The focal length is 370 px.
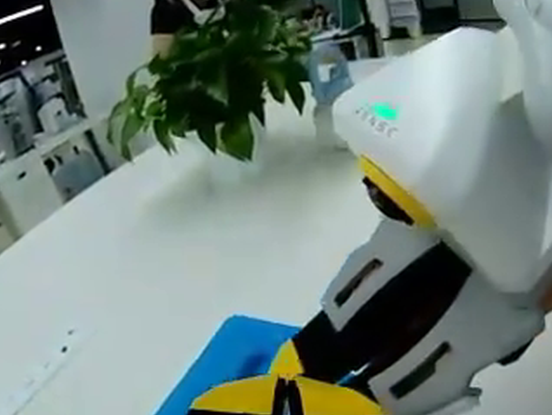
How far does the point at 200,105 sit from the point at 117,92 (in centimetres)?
266.5

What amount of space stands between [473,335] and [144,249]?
1.851 feet

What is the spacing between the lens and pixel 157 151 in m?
1.065

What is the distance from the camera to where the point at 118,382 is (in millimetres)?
350

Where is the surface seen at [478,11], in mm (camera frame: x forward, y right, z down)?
(4403, 3083, -2992)

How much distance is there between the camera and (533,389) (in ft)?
0.710

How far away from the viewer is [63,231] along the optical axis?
76.2 centimetres

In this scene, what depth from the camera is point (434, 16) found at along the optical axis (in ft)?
15.646

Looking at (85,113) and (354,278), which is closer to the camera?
(354,278)

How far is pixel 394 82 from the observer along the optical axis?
0.280ft

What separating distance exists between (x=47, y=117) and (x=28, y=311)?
2.918 m

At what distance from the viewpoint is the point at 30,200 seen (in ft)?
6.891

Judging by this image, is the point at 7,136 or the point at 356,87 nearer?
the point at 356,87

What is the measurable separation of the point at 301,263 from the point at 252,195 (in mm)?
227

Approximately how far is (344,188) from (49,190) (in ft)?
7.787

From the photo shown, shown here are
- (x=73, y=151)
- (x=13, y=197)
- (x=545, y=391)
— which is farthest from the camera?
(x=73, y=151)

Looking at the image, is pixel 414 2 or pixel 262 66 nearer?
pixel 262 66

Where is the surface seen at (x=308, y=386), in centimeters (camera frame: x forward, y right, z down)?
(10.6, 1.0, 5.7)

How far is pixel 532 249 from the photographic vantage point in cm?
7.1

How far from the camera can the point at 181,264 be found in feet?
1.718

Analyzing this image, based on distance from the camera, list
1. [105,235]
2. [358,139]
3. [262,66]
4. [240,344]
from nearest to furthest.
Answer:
[358,139], [240,344], [262,66], [105,235]

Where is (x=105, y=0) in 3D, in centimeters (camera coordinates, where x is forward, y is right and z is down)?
(228.9, -134.5, -158.2)

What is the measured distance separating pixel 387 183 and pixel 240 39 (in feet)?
1.863
